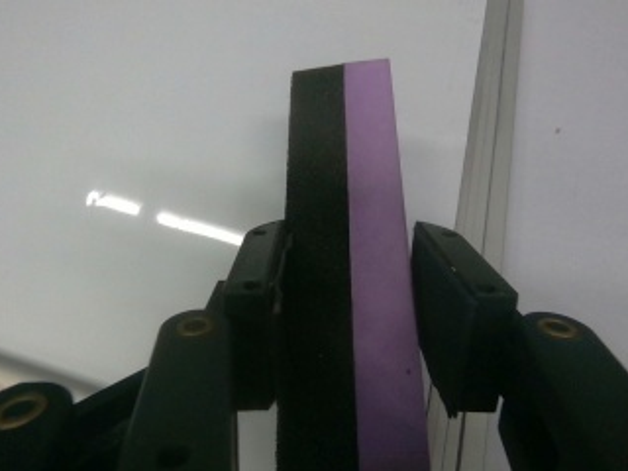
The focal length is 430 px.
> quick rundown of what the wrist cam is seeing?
Two dark gripper fingers are on either side of a long two-tone block that stretches up the middle of the frame. Behind it is a glossy pale surface with bright reflections, and a grey strip runs along the right side.
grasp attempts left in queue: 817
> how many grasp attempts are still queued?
There are 817 grasp attempts left in the queue.
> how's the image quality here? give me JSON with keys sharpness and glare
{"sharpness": "a bit soft and grainy", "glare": "bright streaks reflected on the left"}
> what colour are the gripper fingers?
They're black or very dark.
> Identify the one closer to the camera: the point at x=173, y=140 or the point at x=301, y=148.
the point at x=301, y=148
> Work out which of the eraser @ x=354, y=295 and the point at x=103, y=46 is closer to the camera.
the eraser @ x=354, y=295
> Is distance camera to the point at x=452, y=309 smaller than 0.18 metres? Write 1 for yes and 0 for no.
1
